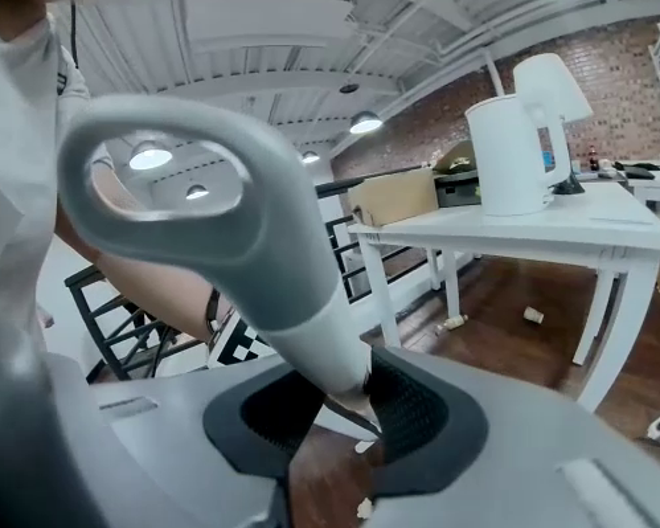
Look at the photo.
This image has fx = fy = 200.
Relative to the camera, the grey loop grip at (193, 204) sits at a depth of 4.75 meters.
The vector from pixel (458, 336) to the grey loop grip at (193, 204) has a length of 6.09 meters.
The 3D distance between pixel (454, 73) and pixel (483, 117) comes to 3.58 meters.
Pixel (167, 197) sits 4.46 meters from the camera.
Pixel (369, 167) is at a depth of 4.99 meters.
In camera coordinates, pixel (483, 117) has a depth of 0.26 meters.
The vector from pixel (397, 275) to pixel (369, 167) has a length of 4.39 meters.
